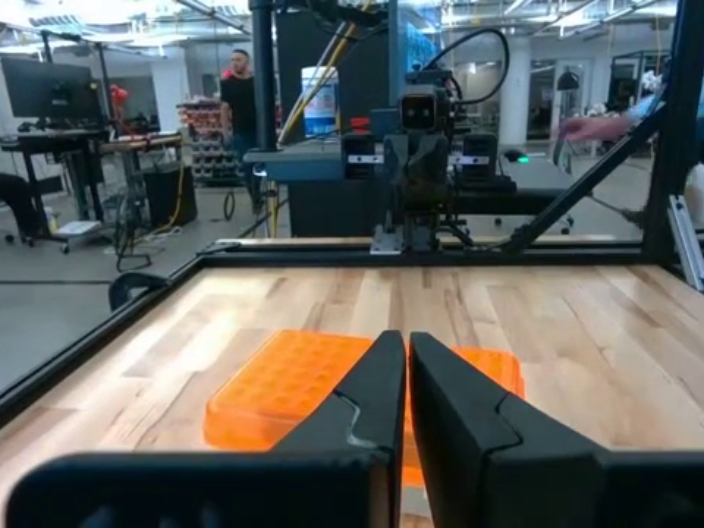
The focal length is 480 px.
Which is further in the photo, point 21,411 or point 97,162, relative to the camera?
point 97,162

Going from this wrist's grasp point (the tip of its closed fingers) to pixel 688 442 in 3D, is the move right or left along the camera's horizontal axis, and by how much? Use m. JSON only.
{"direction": "right", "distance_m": 0.237}

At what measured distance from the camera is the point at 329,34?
1287 millimetres

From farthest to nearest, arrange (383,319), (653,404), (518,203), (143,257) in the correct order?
1. (143,257)
2. (518,203)
3. (383,319)
4. (653,404)

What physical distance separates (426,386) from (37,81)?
12.989ft

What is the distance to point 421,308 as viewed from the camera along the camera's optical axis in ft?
1.904

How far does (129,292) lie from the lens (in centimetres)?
63.8

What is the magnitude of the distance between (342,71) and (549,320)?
102.2 centimetres

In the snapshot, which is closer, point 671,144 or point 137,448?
point 137,448

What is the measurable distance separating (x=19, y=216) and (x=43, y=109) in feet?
2.729

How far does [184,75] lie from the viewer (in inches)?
165.56

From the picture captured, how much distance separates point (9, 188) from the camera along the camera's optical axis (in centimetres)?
341.3

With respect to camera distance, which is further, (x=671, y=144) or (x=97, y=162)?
(x=97, y=162)

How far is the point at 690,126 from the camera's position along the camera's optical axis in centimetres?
64.2

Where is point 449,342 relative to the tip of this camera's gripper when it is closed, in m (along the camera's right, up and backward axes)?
(0.090, -0.063, -0.389)

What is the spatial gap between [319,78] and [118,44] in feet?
11.969

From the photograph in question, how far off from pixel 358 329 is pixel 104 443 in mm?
267

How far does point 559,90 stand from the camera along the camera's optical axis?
12.333ft

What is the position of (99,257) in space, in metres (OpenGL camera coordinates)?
(-1.740, 0.045, -3.285)

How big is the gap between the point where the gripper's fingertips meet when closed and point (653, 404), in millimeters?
379

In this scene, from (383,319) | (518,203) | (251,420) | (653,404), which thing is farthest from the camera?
(518,203)

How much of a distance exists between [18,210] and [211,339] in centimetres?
378.4

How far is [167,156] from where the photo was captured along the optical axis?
390.7 cm

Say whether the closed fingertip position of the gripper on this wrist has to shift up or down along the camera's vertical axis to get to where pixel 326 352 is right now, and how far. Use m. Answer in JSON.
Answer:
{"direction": "down", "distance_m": 0.051}

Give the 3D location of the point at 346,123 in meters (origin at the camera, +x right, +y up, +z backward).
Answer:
(-0.014, 0.400, -1.360)

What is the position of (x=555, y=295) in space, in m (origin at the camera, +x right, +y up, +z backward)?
(0.260, -0.040, -0.601)

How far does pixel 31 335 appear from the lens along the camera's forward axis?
2272 millimetres
